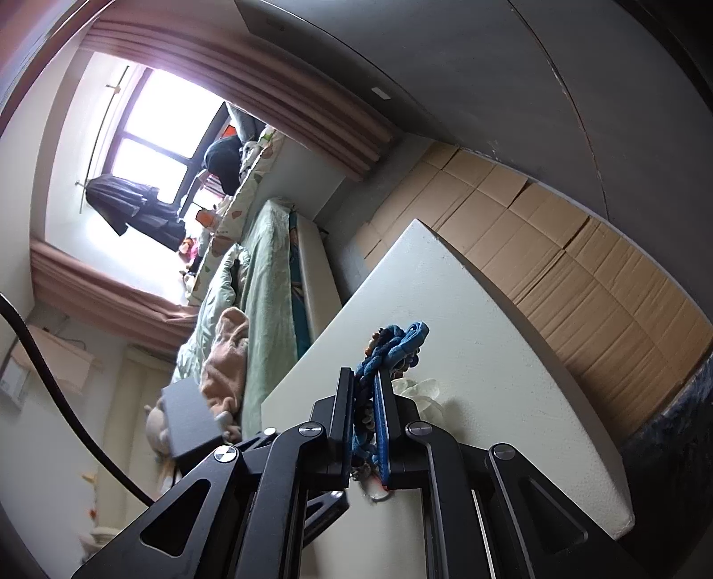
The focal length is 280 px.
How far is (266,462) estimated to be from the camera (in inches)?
2.41

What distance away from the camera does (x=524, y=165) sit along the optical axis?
0.650m

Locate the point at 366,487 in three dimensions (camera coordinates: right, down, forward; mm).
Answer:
(5, 179, 229)

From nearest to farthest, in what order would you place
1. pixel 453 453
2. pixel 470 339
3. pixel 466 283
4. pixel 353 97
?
pixel 453 453
pixel 470 339
pixel 466 283
pixel 353 97

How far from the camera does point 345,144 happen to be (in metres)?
1.392

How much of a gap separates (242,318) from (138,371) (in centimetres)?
215.2

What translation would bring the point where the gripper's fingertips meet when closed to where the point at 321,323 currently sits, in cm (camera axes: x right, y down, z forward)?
(-13.1, 1.8, 75.6)

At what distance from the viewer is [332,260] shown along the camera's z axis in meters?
1.543

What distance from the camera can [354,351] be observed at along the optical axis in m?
0.327

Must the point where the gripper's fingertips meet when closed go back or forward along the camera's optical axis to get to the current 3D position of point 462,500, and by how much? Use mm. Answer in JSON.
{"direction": "back", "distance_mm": 82}

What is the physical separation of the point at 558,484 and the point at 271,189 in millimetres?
1846

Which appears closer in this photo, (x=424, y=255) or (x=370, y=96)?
(x=424, y=255)

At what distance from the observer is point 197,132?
6.113 feet

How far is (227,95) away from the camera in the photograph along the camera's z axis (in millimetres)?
1009

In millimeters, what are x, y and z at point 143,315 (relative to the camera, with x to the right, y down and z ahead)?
(-1785, 76, 1732)

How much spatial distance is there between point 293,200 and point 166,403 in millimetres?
1743

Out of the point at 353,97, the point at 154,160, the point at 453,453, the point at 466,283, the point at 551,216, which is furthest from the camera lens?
the point at 154,160

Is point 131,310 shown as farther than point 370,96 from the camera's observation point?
Yes

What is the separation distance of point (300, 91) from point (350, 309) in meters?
1.448

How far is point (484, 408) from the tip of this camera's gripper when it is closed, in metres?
0.105

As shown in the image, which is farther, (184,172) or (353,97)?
(184,172)

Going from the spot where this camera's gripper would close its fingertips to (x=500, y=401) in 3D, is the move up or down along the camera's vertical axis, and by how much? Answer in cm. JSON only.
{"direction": "down", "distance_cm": 3.0}

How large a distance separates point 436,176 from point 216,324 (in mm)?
1083

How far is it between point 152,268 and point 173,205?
0.627 metres

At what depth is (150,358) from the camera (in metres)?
2.049

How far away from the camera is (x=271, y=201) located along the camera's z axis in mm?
1461

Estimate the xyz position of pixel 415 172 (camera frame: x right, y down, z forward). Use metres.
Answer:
(0.263, -0.652, 1.211)
